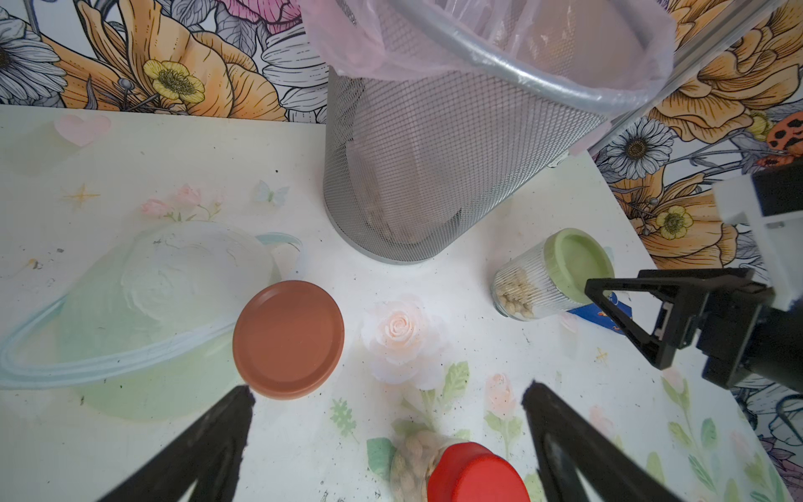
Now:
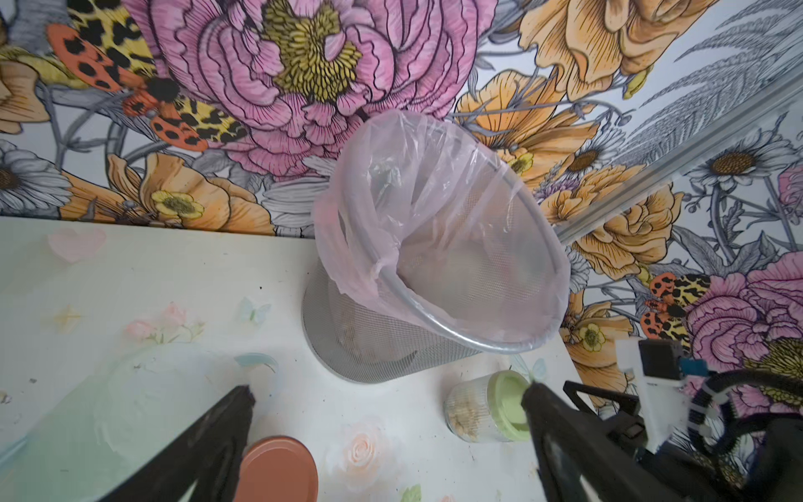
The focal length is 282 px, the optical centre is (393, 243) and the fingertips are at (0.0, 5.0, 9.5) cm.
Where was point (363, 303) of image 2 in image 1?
[369, 74]
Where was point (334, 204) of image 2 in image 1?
out of view
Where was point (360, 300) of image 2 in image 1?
[366, 73]
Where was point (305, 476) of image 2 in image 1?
[328, 315]
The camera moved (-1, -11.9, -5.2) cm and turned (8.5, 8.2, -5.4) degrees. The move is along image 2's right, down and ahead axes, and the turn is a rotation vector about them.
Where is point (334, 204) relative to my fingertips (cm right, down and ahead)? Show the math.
In image 1: out of view, so can't triangulate
Depth ≈ 25.0 cm
Right of the camera ≈ -5.2 cm
Down from the camera ≈ -3.2 cm
From the fingertips = (right, down, depth) - fingertips = (-5.2, -3.2, 25.0) - (0.0, 5.0, 9.5) = (-5.2, -8.2, 15.5) cm
Between the fingers? no
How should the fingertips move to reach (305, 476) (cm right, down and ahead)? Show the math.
In image 1: (328, 315)
Lens distortion: small, but non-square pixels can throw off triangulation
Depth ≈ 26.2 cm
Right of the camera ≈ -8.1 cm
Down from the camera ≈ 20.3 cm
From the fingertips = (right, down, depth) - fingertips = (-8.1, 20.3, 26.2) - (0.0, 5.0, 9.5) = (-8.1, 15.3, 16.7) cm
Between the fingers? no
